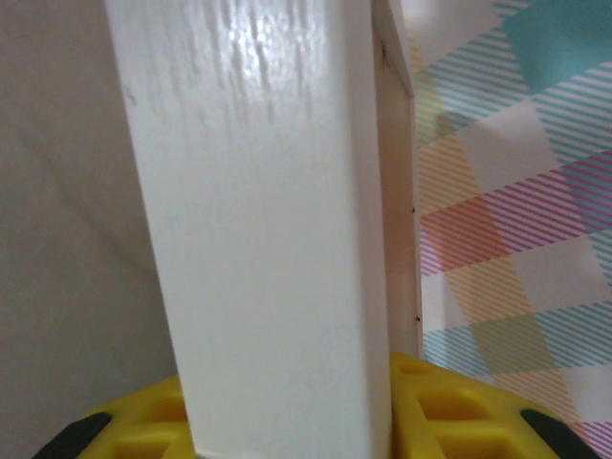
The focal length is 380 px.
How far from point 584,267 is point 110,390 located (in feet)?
1.693

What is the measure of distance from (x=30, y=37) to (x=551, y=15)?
47.7 cm

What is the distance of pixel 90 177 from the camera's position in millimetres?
266

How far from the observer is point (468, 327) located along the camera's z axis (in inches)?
21.49

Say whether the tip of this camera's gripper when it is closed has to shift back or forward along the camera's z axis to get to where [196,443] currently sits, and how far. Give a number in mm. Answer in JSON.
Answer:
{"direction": "back", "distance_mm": 38}

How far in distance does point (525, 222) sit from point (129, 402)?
507 mm

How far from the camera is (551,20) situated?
38.9 centimetres

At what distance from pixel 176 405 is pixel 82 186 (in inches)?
9.48

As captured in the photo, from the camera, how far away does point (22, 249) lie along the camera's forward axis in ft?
0.724

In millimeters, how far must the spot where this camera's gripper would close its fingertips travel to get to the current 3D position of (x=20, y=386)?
194

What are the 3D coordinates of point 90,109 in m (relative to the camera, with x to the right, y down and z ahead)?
(-0.160, -0.092, 0.282)

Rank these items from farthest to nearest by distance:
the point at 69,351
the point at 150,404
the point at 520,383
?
the point at 520,383, the point at 69,351, the point at 150,404

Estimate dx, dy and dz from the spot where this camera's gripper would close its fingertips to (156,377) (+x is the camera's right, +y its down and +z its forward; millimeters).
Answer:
(-102, 66, 165)

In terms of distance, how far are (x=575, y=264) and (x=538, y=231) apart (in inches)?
2.27

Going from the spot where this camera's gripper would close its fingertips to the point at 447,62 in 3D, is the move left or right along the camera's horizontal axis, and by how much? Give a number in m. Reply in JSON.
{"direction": "right", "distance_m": 0.172}

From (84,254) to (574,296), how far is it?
53.9 centimetres

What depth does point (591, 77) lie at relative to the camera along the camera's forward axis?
15.35 inches

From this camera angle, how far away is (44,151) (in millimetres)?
247

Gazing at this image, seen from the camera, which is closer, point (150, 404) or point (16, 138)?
point (150, 404)

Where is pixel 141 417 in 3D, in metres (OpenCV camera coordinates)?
(-0.027, 0.031, 0.062)

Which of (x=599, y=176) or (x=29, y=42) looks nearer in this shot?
(x=29, y=42)

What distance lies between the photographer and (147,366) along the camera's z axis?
0.839 feet

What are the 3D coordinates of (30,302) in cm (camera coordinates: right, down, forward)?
(-15.7, 4.2, 21.6)

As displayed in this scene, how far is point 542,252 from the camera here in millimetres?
468

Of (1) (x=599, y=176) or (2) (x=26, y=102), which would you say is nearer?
(2) (x=26, y=102)

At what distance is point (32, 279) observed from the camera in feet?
0.721

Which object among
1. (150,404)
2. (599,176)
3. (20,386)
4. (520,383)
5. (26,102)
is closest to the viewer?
(150,404)
